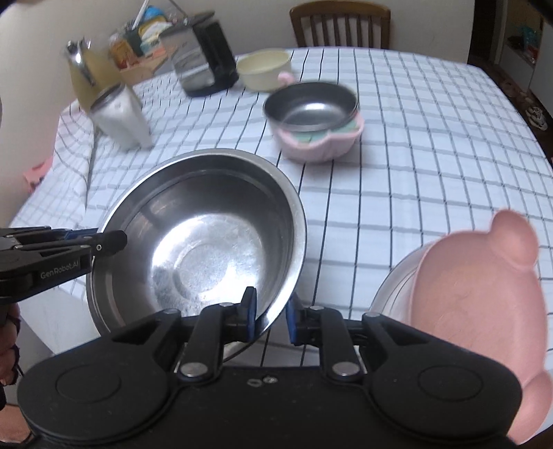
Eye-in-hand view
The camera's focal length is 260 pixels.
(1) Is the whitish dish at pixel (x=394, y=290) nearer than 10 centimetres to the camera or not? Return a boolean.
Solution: false
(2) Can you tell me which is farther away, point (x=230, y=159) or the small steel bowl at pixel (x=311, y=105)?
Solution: small steel bowl at pixel (x=311, y=105)
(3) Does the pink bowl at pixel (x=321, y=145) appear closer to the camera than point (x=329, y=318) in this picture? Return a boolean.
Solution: false
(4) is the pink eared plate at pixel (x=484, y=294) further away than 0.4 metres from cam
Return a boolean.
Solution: false
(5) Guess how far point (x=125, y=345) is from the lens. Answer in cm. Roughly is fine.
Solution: 6
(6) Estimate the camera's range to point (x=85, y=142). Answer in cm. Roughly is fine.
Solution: 52
